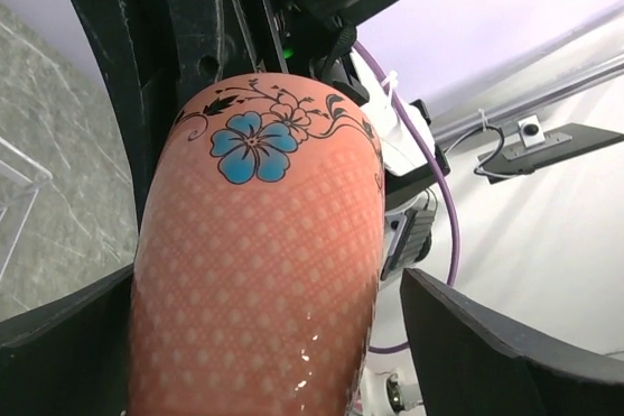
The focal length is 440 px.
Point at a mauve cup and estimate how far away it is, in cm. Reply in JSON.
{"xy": [258, 261], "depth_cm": 9.9}
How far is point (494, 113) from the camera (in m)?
0.832
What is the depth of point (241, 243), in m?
0.101
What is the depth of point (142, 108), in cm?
16.3
